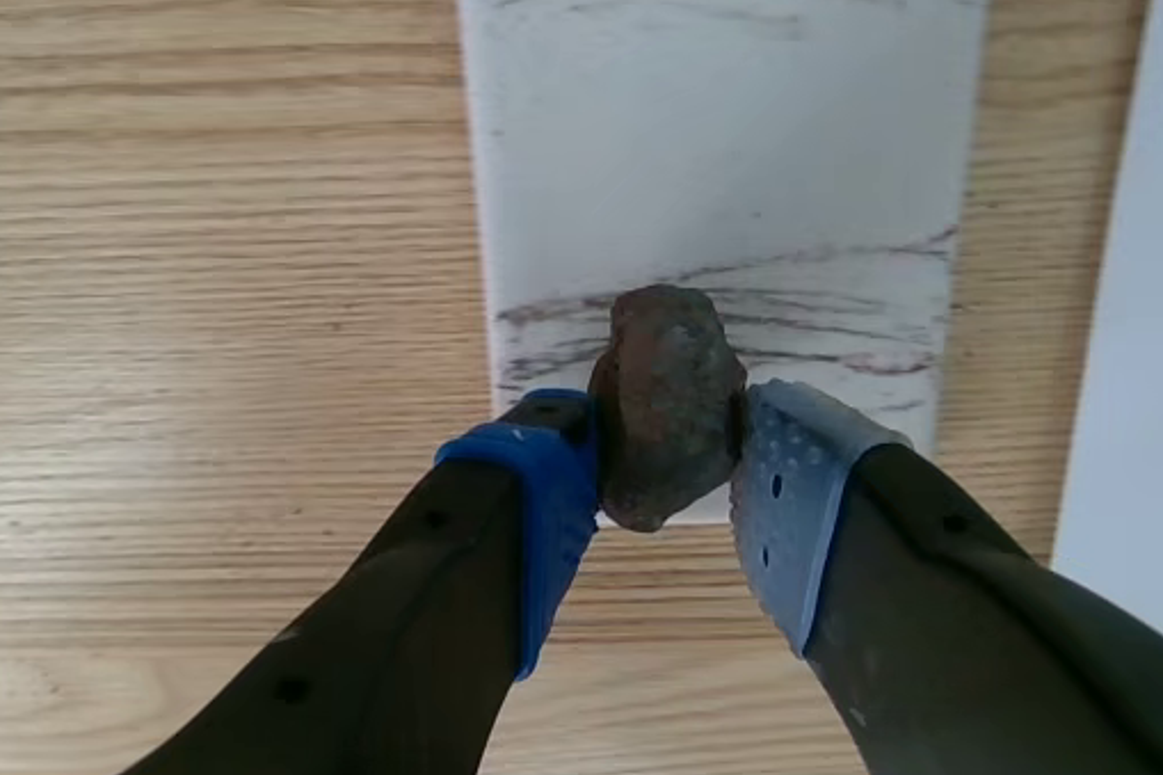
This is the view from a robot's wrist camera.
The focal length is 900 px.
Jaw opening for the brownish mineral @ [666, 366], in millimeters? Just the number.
20
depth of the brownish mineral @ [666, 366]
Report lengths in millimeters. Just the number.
125
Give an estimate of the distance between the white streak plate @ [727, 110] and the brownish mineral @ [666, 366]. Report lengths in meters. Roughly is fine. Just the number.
0.04
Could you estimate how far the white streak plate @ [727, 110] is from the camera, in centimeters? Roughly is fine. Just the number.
10
